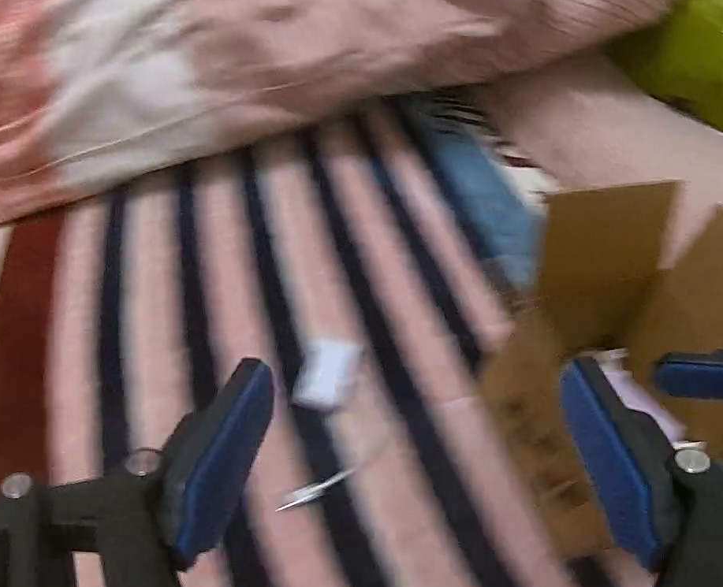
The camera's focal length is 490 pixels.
As for the open cardboard box seen at (642, 287) and the point at (544, 209), the farther away is the open cardboard box seen at (642, 287).
The striped blanket seen at (27, 373) has a depth from the camera of 298 mm.
The pink pillow seen at (642, 145) has a depth from the camera of 476 mm.
Along the viewing axis, the point at (150, 170) lies beyond the point at (604, 358) by 73 mm.
The estimated distance from the open cardboard box seen at (642, 287) to the pink pillow seen at (642, 145) is 259 mm.
The camera is separated from the point at (347, 447) by 315 mm.
